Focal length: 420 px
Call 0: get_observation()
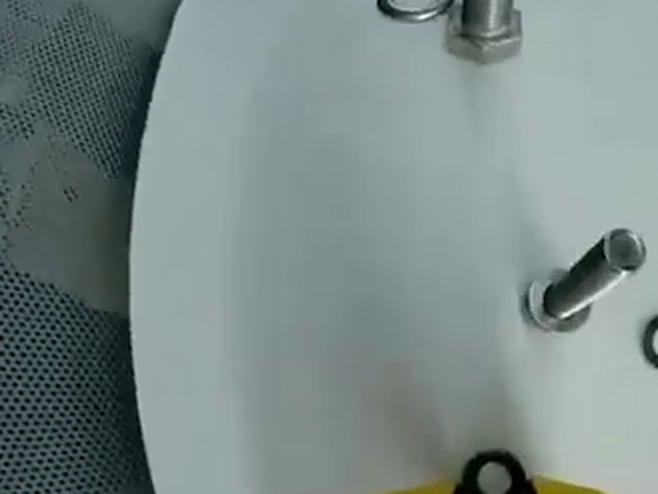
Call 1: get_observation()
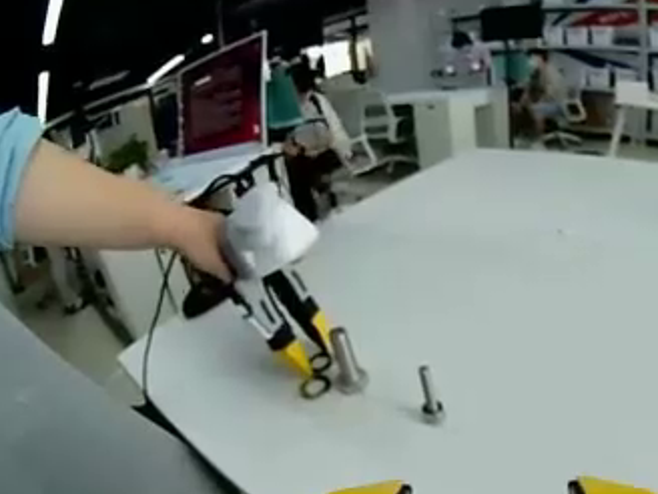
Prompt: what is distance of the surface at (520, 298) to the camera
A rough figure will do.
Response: approx. 472 millimetres

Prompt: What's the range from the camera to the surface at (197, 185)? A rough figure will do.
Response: approx. 758 millimetres

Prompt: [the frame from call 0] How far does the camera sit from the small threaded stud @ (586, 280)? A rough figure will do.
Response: approx. 76 millimetres

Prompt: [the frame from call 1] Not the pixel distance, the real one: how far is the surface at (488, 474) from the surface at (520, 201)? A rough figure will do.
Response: approx. 625 millimetres

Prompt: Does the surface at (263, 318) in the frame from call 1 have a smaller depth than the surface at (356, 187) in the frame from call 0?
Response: no

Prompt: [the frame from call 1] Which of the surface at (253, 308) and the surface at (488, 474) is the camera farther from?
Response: the surface at (253, 308)

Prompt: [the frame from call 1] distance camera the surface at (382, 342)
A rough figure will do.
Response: approx. 468 millimetres

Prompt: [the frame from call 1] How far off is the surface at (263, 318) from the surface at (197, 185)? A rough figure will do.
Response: approx. 430 millimetres

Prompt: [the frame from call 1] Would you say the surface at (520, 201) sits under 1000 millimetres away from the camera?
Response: yes

